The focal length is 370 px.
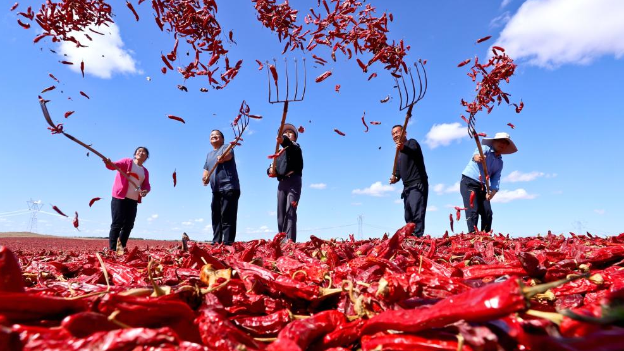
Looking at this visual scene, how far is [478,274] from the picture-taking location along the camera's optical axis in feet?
7.31

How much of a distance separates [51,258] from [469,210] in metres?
7.76

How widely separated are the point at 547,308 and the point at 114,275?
243 cm

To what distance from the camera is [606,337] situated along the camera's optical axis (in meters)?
1.00

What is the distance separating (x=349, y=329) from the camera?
55.5 inches

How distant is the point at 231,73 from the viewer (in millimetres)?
7106

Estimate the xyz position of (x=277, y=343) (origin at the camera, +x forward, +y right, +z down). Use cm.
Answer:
(122, -12, 56)

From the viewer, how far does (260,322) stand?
5.08 ft

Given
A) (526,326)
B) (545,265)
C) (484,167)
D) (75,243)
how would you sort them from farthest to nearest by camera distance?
1. (75,243)
2. (484,167)
3. (545,265)
4. (526,326)

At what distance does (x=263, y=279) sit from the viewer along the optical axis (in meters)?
1.91

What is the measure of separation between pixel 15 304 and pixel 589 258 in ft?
10.5

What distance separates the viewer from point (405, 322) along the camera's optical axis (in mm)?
1253

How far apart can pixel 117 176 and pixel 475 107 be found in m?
7.99

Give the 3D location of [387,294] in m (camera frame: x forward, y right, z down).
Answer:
(1.46, 0.30, 0.48)

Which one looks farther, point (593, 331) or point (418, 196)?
point (418, 196)

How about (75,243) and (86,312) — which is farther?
(75,243)

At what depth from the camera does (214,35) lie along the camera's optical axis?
7.13 m

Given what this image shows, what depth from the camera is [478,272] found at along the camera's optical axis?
2.27 metres

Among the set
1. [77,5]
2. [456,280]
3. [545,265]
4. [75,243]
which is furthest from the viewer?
[75,243]

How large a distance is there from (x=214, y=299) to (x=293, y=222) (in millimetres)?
6711

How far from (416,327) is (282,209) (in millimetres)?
7205

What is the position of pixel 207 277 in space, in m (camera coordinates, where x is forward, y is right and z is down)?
(1.88, -0.53, 0.52)

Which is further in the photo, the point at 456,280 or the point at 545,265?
the point at 545,265
